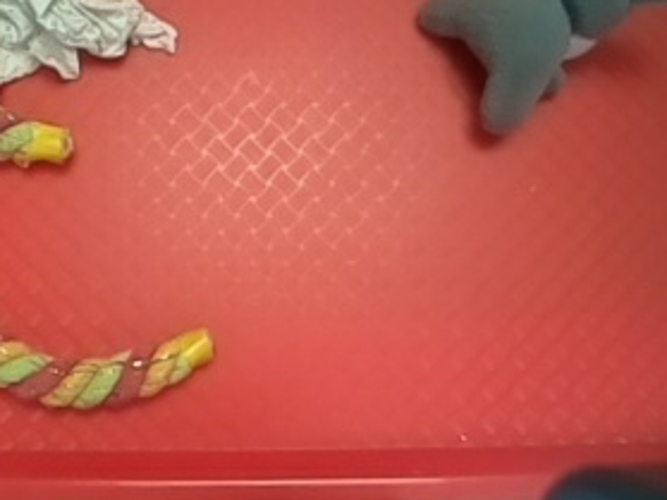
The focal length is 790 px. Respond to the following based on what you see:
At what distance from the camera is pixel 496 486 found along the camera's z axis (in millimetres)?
287

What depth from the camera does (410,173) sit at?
0.311 m

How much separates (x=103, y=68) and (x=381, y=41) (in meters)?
0.108

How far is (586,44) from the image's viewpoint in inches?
11.72

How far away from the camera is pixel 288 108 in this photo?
0.309 metres

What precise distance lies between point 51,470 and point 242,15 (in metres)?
0.188

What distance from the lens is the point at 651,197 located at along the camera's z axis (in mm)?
321

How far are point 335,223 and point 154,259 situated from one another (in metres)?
0.071

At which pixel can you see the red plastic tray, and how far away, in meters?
(237, 412), 0.292 meters

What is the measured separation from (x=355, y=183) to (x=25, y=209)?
0.415 ft

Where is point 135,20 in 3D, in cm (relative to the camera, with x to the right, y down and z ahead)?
(-7.5, -8.8, 30.0)

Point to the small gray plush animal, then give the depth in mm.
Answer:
(539, 22), 285 mm

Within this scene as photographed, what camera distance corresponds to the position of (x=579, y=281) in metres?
0.314

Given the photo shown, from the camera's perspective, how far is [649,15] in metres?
0.331

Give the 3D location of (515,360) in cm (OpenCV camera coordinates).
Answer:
(7.0, 4.2, 30.7)

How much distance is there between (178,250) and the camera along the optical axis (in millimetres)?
297
